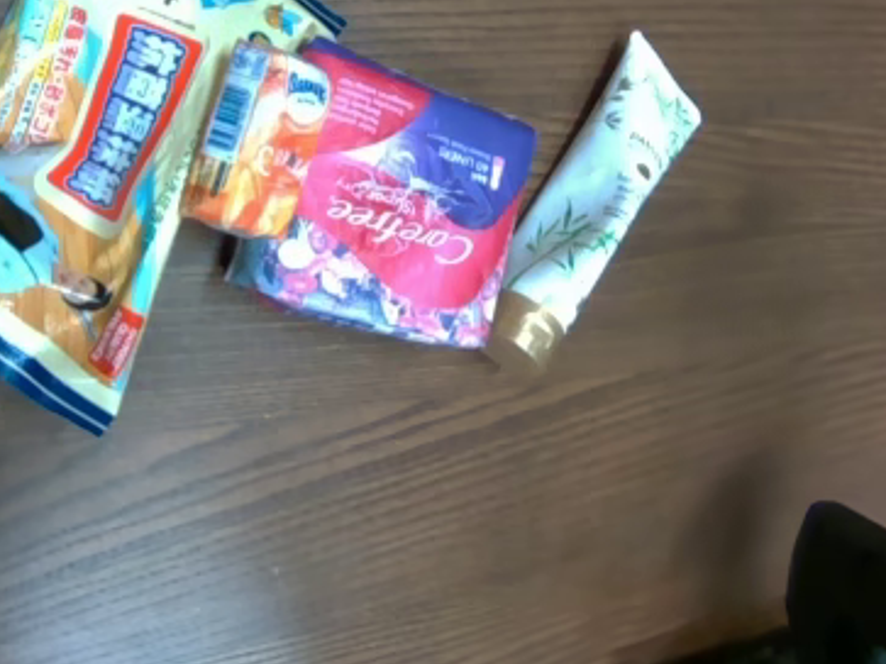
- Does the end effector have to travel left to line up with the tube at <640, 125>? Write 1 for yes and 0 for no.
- 0
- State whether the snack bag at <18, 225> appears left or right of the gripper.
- Left.
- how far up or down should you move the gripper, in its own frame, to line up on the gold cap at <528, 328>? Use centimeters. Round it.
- 14cm down.
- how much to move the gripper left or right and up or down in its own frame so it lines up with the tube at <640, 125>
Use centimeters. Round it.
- 17cm right, 6cm down.
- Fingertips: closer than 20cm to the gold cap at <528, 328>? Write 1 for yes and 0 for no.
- 0
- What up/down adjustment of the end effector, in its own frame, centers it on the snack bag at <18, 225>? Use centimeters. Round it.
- 5cm down.
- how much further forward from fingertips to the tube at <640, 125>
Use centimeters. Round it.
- 38cm.
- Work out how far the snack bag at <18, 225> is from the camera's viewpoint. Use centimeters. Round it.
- 32cm.
